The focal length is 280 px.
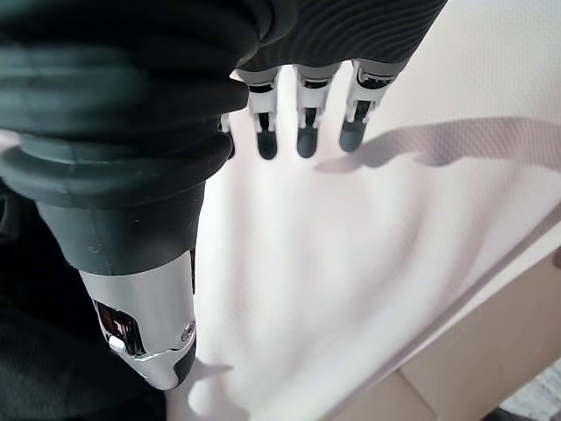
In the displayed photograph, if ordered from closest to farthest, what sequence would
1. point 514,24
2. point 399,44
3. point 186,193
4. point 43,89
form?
1. point 43,89
2. point 186,193
3. point 399,44
4. point 514,24

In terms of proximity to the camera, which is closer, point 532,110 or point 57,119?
point 57,119

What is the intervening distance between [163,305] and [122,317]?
10 millimetres

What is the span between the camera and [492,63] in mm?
178

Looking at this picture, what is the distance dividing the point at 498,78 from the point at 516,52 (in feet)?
0.059

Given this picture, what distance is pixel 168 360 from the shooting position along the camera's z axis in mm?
84

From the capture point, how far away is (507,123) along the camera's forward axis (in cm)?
18.7

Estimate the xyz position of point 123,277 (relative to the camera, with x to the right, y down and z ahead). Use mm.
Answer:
(-33, 13, 64)

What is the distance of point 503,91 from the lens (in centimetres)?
18.2

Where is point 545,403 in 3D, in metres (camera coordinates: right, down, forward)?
(0.370, 0.239, 0.358)

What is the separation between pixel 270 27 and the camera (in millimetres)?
61

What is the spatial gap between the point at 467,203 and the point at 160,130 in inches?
8.75

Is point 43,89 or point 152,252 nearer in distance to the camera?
point 43,89

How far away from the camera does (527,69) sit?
17.7 centimetres

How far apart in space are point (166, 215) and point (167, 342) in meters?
0.042

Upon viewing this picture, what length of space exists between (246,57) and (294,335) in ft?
0.642

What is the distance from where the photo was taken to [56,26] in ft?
0.123

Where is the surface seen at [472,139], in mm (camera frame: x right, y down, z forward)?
(141, -57, 191)

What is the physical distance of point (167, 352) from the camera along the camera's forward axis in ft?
0.269

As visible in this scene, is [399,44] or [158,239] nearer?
[158,239]

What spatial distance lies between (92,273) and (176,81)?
46 millimetres

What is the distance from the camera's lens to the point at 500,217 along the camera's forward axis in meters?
0.213

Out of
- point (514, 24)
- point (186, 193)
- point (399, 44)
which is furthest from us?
point (514, 24)
